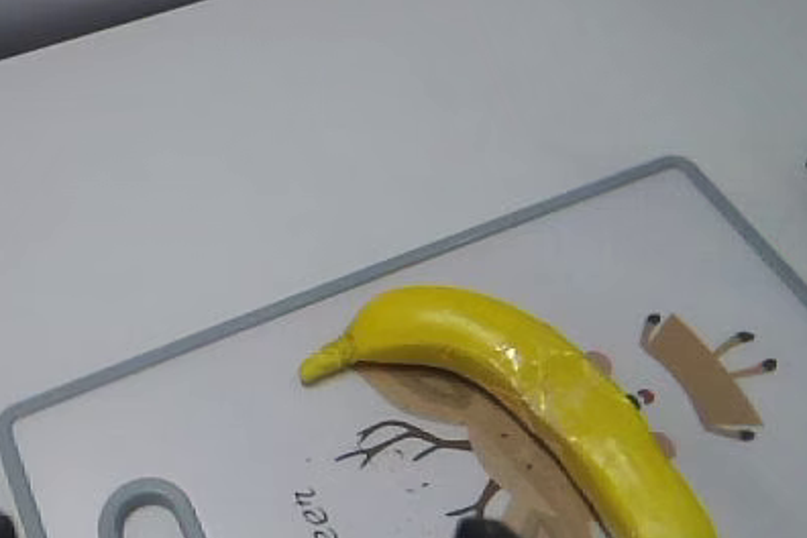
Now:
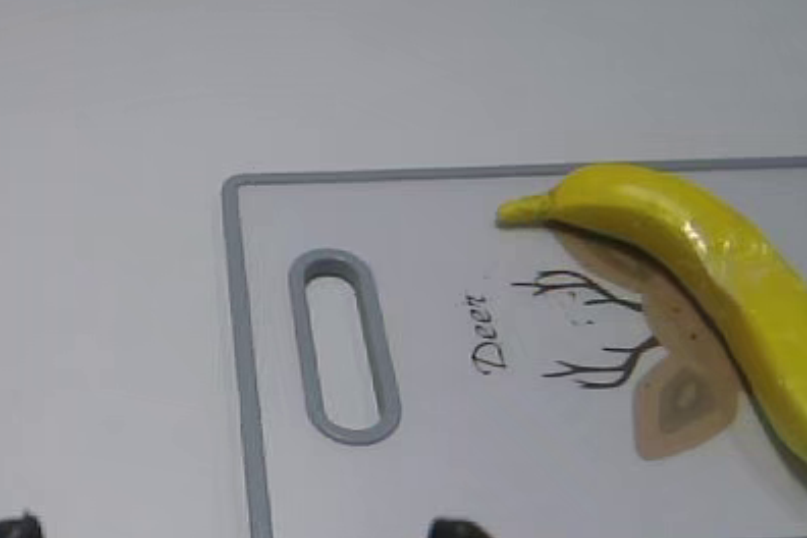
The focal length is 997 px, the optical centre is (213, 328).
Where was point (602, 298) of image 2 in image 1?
[429, 446]
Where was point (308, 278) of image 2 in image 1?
[122, 522]
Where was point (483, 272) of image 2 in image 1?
[304, 453]
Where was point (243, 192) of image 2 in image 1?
[19, 431]
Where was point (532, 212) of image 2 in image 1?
[336, 364]
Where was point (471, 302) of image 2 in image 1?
[302, 500]
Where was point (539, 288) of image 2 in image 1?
[364, 455]
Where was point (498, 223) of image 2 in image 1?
[302, 382]
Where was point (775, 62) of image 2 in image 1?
[520, 59]
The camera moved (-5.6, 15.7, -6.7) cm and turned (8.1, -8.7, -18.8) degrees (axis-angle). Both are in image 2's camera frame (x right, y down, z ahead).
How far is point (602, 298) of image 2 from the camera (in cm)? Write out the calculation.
Match in image 1: (429, 446)
Lens distortion: small
With the camera's turn undone = (429, 446) rotated by (-8.1, 8.7, 18.8) degrees = (523, 694)
Shift in y = 694 − 298 = 396 px
Pixels from centre = 694 − 328 = 366 px
Depth = (focal length × move down − pixels from centre × move ahead) ÷ shift = (997 × 15.7 − 366 × (-6.7)) ÷ 396 = (15652.9 − (-2452.2)) ÷ 396 = 18105.1 ÷ 396 = 45.7 cm
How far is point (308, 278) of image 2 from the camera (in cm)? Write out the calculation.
Match in image 1: (122, 522)
Lens distortion: small
With the camera's turn undone = (122, 522) rotated by (-8.1, 8.7, 18.8) degrees = (188, 653)
Shift in y = 653 − 278 = 375 px
Pixels from centre = 653 − 328 = 325 px
Depth = (focal length × move down − pixels from centre × move ahead) ÷ shift = (997 × 15.7 − 325 × (-6.7)) ÷ 375 = (15652.9 − (-2177.5)) ÷ 375 = 17830.4 ÷ 375 = 47.5 cm
